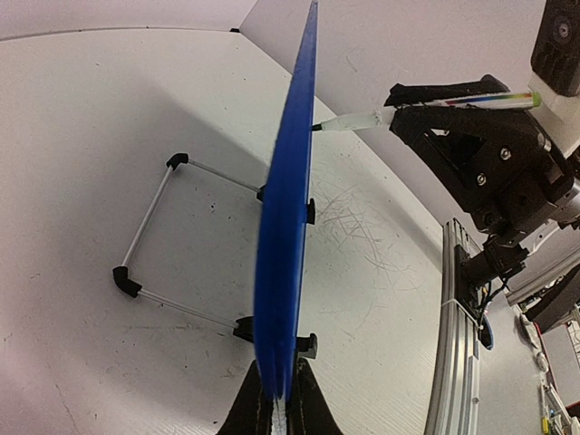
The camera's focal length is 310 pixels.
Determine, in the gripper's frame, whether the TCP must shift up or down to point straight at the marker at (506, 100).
up

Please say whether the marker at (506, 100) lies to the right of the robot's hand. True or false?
true

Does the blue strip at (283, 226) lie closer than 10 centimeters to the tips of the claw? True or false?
true

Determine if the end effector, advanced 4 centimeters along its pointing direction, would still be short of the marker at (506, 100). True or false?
true

